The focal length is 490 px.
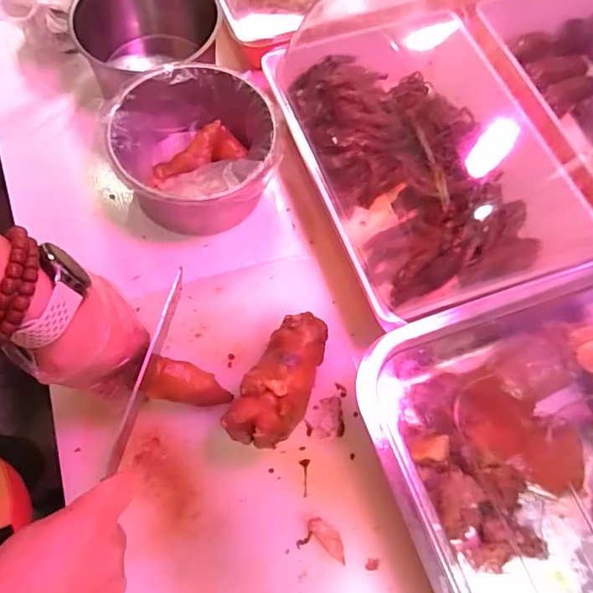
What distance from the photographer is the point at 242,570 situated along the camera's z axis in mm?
416

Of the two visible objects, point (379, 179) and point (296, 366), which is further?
point (379, 179)

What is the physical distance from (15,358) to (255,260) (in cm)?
27.4

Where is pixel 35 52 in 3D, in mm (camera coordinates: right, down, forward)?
(-346, -323, 625)

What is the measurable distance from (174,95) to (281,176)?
155 millimetres

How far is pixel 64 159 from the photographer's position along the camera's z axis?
58.4cm

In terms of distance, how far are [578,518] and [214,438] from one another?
13.61 inches

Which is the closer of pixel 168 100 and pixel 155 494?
pixel 155 494

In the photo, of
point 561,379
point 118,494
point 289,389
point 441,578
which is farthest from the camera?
point 561,379

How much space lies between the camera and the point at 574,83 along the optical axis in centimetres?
64.5

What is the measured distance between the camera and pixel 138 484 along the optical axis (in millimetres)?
434

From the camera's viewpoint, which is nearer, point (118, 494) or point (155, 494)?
point (118, 494)

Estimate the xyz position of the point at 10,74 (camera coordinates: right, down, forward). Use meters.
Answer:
(-0.387, -0.299, 0.633)

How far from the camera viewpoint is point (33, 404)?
1.230 meters

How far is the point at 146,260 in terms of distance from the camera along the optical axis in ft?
1.766

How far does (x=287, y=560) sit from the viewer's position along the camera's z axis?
1.384 feet

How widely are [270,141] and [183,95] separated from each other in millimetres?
136

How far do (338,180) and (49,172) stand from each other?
0.352m

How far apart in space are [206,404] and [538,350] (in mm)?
337

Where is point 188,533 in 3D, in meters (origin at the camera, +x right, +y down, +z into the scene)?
(-0.097, 0.212, 0.422)

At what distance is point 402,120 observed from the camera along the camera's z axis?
59.2 cm

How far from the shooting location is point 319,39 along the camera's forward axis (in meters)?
0.593

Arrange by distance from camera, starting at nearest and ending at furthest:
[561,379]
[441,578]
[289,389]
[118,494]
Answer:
1. [118,494]
2. [441,578]
3. [289,389]
4. [561,379]
